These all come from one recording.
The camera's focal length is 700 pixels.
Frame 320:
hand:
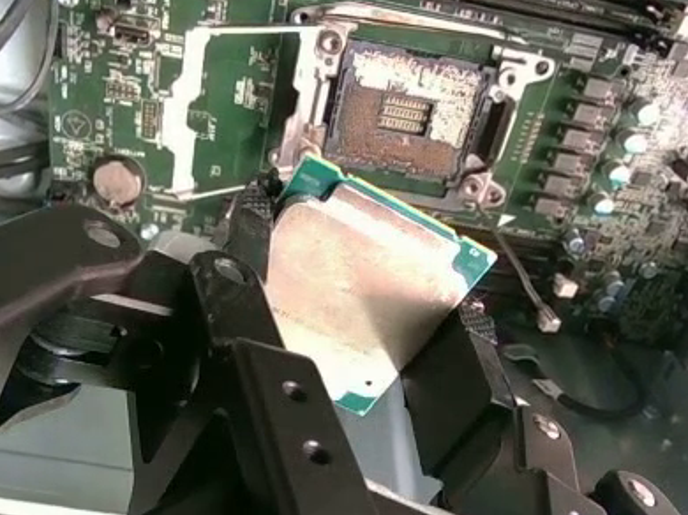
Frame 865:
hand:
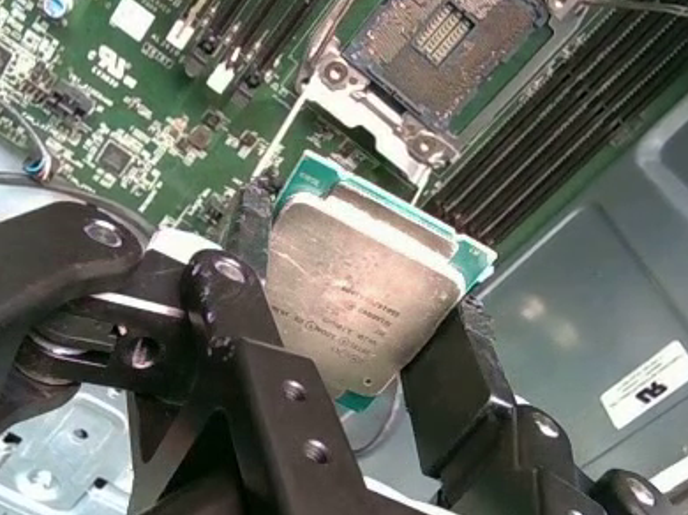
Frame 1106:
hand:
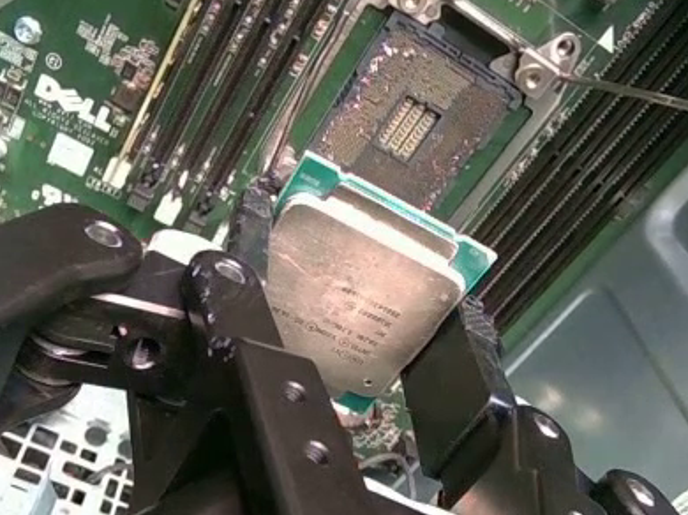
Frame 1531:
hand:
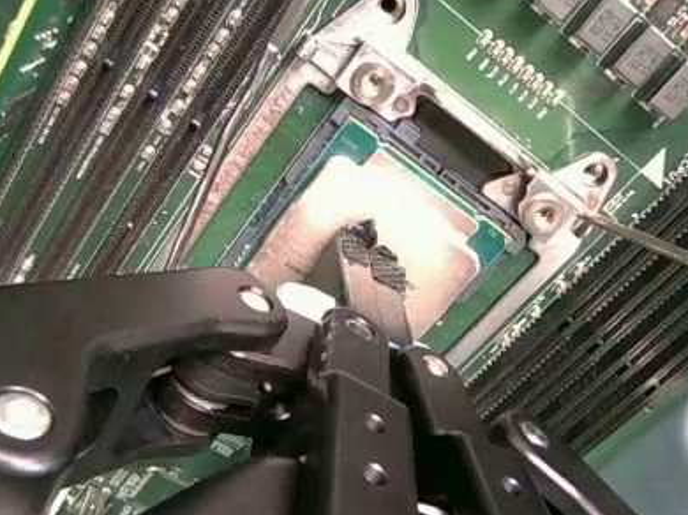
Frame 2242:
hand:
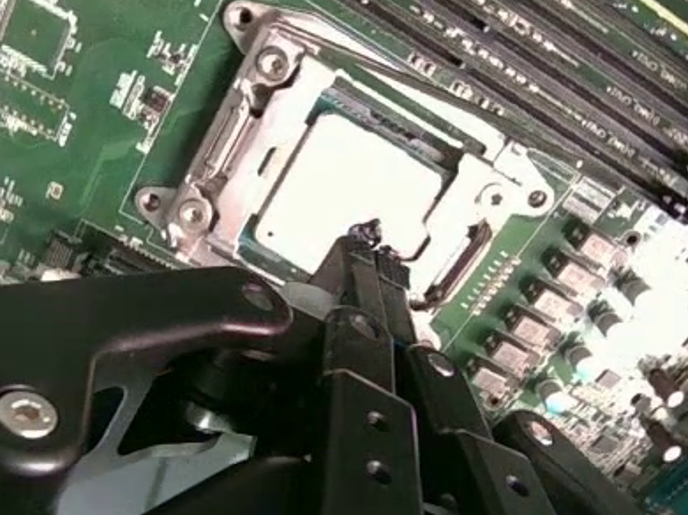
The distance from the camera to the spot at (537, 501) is 3.6 inches.
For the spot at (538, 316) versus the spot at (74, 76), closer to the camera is the spot at (74, 76).
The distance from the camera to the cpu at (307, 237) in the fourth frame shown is 6.0 inches.
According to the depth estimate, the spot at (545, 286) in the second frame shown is 11.4 inches from the camera.
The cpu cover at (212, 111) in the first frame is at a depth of 11.3 inches.
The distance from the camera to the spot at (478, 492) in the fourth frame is 3.6 inches.
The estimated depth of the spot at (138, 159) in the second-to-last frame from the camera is 5.9 inches.
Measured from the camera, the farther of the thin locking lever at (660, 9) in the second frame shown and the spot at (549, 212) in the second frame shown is the spot at (549, 212) in the second frame shown.
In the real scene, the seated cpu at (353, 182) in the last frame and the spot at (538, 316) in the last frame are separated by 2.9 inches, point to point.
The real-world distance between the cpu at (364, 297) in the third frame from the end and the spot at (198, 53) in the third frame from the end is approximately 4.7 inches.
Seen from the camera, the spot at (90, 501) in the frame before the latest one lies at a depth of 7.4 inches.
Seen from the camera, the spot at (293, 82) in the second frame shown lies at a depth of 11.0 inches.
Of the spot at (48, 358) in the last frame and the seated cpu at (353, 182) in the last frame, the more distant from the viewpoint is the seated cpu at (353, 182) in the last frame.
